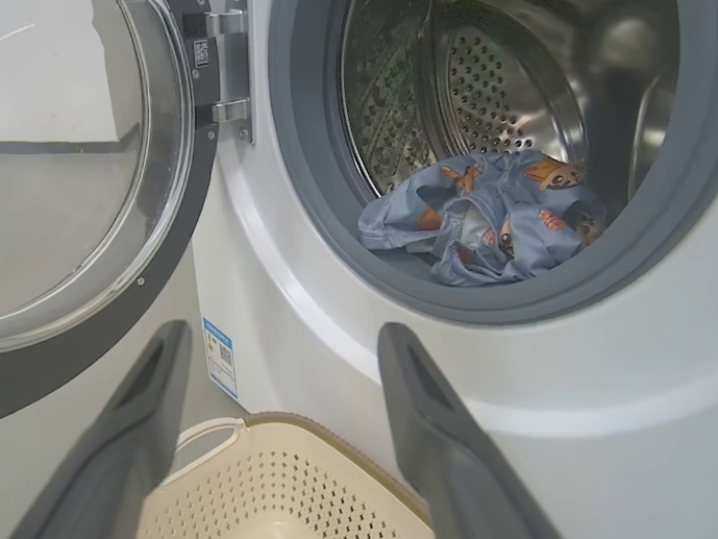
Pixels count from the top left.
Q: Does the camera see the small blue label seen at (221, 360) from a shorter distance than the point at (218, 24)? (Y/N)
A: N
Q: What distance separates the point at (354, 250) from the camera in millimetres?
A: 458
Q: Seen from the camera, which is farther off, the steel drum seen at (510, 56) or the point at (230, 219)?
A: steel drum seen at (510, 56)
